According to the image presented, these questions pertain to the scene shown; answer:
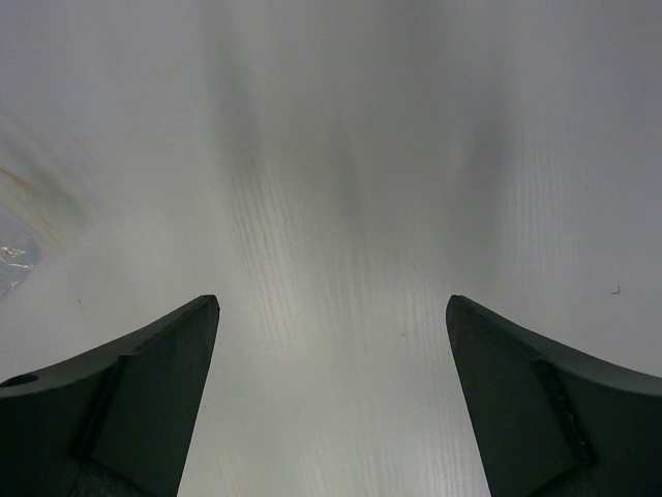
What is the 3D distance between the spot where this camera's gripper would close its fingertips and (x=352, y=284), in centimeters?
9.0

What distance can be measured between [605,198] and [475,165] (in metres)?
0.068

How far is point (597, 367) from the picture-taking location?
0.083 metres

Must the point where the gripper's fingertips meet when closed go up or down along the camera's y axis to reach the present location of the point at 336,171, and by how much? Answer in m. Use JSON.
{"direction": "up", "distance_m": 0.064}

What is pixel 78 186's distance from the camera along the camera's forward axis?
0.247 m

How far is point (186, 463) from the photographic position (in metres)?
0.299

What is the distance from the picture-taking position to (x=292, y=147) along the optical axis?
221mm

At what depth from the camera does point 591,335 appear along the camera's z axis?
0.226 meters

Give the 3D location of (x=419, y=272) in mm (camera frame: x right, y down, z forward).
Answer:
(48, 11, 230)

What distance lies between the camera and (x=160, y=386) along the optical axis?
10.2cm

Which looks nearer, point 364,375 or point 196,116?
point 196,116

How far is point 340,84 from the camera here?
208 mm

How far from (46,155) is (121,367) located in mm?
223

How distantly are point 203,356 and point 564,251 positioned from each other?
0.617 feet

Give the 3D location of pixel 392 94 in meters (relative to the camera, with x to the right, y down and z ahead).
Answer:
(0.029, -0.080, 0.205)

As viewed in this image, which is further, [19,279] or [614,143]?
[19,279]

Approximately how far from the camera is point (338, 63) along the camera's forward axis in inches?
8.07

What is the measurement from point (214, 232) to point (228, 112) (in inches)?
2.73

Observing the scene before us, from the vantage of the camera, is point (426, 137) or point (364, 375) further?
point (364, 375)

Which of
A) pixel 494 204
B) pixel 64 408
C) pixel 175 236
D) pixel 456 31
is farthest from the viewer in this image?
pixel 175 236

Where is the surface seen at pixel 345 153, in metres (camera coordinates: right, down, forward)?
(0.006, -0.053, 0.217)

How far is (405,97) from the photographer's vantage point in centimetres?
20.5

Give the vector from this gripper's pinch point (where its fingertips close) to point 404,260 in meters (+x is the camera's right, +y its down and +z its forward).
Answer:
(0.041, -0.015, 0.080)

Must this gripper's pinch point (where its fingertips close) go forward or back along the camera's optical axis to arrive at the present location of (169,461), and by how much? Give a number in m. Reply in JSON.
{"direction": "back", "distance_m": 0.042}

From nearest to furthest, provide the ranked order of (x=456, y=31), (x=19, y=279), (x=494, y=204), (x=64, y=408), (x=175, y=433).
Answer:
(x=64, y=408), (x=175, y=433), (x=456, y=31), (x=494, y=204), (x=19, y=279)

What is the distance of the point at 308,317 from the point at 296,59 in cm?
14.5

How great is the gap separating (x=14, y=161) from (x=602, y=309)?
35.8 cm
